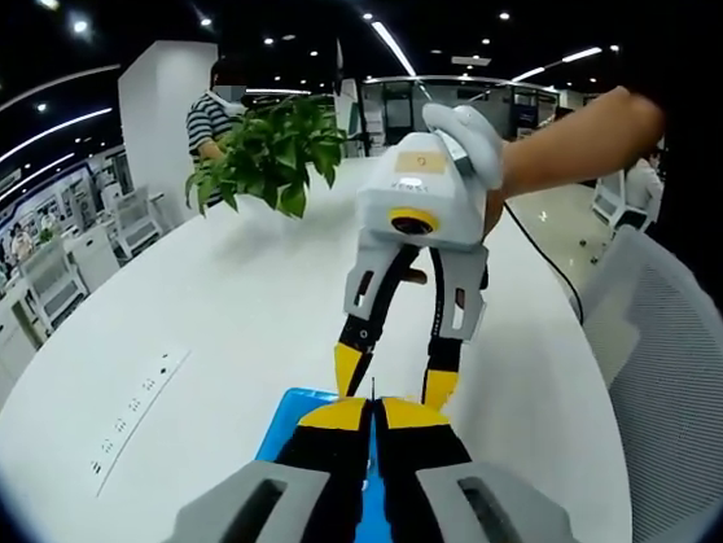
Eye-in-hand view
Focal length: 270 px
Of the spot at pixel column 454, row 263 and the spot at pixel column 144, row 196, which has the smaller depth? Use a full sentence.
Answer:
In this photo, of the spot at pixel column 454, row 263 and the spot at pixel column 144, row 196, the one closer to the camera is the spot at pixel column 454, row 263.
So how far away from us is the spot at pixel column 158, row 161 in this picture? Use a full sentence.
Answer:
The distance between the lens and the spot at pixel column 158, row 161 is 2112 mm.
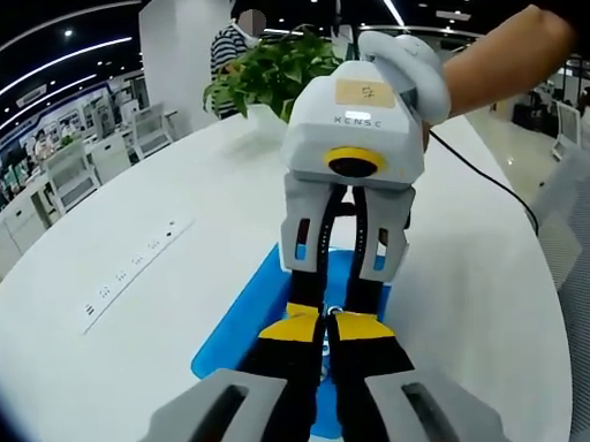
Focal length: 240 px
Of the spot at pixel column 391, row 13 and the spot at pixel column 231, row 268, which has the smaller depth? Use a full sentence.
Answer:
In this photo, of the spot at pixel column 391, row 13 and the spot at pixel column 231, row 268, the one closer to the camera is the spot at pixel column 231, row 268.
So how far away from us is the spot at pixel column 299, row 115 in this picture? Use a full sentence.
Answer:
The distance between the lens and the spot at pixel column 299, row 115 is 95 mm.
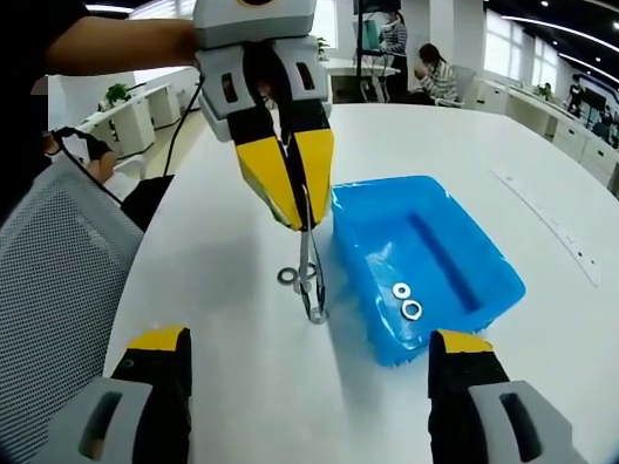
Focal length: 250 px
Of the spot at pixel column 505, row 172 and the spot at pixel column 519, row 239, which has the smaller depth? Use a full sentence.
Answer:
In this photo, of the spot at pixel column 505, row 172 and the spot at pixel column 519, row 239, the one closer to the camera is the spot at pixel column 519, row 239.
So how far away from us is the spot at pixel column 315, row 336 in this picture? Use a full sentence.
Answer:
The distance between the lens and the spot at pixel column 315, row 336 is 180 mm.
